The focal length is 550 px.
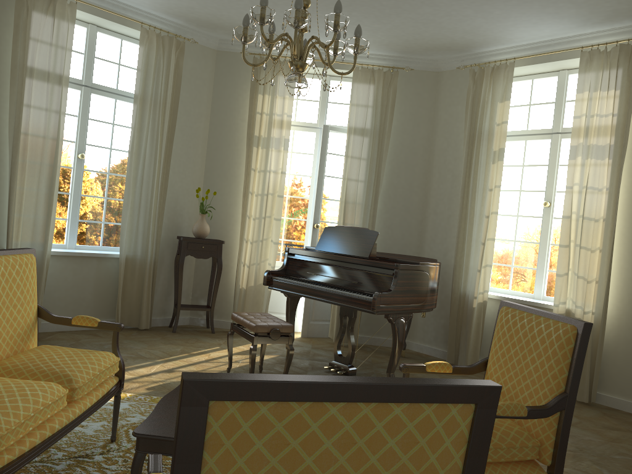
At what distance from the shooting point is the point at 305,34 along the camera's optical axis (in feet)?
20.8

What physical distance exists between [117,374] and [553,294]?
4.64 metres

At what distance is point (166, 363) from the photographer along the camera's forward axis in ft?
16.6

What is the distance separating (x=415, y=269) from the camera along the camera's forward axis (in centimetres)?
479

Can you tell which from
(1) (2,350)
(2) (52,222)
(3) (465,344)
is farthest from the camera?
(3) (465,344)

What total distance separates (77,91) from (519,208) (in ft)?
16.9

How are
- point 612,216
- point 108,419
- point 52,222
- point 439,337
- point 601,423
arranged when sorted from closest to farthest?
point 108,419 < point 601,423 < point 612,216 < point 52,222 < point 439,337

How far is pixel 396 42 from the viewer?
20.5 ft

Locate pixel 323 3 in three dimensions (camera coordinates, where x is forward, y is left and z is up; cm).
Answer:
(540, -8, 231)

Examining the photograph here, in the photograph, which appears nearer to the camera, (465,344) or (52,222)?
(52,222)

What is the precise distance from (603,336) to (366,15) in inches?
153

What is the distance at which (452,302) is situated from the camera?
6.21 metres

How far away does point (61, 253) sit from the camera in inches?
227

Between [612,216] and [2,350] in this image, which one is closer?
[2,350]

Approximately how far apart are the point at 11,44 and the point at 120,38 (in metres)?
1.32

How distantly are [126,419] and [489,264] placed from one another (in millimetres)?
4045

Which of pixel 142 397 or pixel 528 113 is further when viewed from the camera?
pixel 528 113

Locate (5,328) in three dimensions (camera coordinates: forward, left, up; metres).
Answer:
(2.85, 1.61, -0.48)

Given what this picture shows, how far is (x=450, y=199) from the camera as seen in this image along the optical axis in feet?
21.6

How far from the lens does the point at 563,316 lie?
2.60 meters

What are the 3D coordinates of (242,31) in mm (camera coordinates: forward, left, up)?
(2939, 396, 1102)

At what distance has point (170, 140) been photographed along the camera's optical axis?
6386 millimetres

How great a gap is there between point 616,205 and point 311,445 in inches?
195
